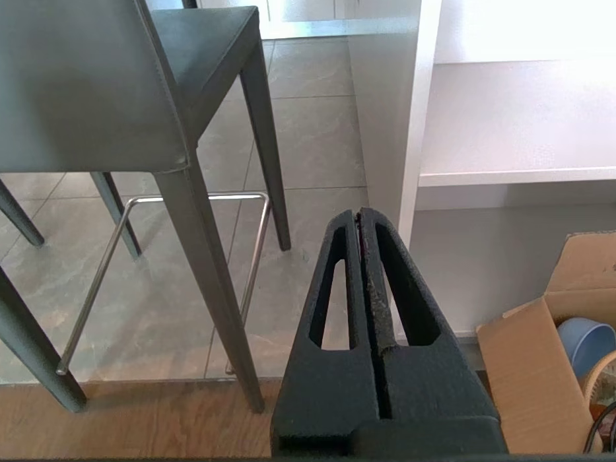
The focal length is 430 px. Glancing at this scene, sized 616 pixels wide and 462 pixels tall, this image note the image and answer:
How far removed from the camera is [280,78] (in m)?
1.771

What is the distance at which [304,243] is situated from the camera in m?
1.057

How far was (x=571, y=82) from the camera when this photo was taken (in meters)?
0.622

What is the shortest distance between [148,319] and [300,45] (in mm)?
1564

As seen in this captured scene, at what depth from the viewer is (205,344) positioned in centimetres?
86.9

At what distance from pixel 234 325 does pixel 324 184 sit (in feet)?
2.319

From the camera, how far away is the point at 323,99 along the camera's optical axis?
5.275ft

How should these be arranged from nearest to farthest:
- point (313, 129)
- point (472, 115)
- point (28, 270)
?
1. point (472, 115)
2. point (28, 270)
3. point (313, 129)

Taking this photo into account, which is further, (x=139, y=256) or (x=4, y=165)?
(x=139, y=256)

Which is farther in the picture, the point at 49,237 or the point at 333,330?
the point at 49,237

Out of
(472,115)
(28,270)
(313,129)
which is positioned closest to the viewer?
(472,115)

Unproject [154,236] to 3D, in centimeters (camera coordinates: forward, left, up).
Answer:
(112.0, 39.8, -1.6)

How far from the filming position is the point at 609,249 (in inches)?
22.12

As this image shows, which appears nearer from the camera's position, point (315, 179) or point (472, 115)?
point (472, 115)

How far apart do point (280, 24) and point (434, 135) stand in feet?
5.824

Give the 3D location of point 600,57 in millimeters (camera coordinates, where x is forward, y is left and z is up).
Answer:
(681, -488, 291)

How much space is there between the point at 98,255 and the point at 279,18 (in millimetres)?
1495

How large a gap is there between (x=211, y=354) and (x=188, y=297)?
0.162 m

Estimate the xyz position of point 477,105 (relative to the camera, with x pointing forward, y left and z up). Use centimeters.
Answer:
(59.2, -24.1, 17.9)

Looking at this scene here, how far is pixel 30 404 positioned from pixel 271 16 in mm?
1862

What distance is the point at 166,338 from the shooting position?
0.885 m

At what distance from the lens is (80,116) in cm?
38.4

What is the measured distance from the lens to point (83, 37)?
33.5 centimetres
